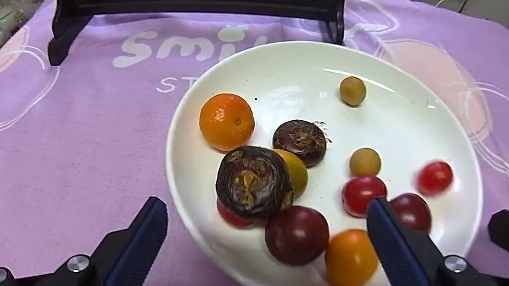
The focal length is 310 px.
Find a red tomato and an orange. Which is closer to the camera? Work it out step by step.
Red tomato: pixel (364, 189), depth ≈ 19.8 cm
Orange: pixel (224, 119), depth ≈ 22.4 cm
Depths: 19.8 < 22.4
Closer: red tomato
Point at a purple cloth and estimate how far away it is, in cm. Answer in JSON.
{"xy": [46, 160], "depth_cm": 21.9}
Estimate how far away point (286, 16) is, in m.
0.355
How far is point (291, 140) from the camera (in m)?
0.229
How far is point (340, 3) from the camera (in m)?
0.320
